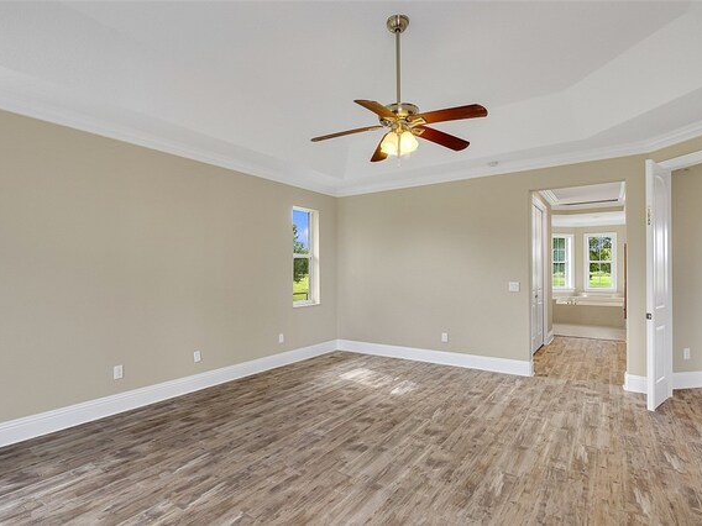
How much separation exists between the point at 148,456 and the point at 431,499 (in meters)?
2.05

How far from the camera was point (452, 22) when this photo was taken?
2699mm

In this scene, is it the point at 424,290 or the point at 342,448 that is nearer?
the point at 342,448

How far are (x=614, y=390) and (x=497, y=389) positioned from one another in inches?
49.9

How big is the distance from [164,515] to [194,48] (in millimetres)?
3230

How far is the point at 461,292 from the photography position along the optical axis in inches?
208

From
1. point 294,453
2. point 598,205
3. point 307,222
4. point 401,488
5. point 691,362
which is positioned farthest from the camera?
point 598,205

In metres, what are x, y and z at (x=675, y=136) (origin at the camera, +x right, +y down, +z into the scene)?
(3.22, -1.26, 3.75)

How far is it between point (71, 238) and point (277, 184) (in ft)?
8.62

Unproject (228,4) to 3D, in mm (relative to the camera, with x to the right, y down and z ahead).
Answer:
(-809, -1704, 2497)

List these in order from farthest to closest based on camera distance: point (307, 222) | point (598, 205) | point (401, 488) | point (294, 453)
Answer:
1. point (598, 205)
2. point (307, 222)
3. point (294, 453)
4. point (401, 488)

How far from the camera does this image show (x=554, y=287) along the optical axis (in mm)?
10871

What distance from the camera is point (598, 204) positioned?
27.8 ft

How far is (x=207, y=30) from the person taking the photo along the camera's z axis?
2762 millimetres

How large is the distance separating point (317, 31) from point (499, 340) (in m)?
4.13

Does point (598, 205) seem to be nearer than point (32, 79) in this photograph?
No

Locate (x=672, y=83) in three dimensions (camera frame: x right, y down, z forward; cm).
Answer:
(255, -142, 299)

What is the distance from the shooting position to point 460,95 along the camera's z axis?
12.4 feet

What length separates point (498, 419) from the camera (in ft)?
11.4

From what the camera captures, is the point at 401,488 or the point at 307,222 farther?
the point at 307,222

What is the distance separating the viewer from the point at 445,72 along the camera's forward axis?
337 cm

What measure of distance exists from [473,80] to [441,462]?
3.28m

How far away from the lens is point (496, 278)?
16.5 ft
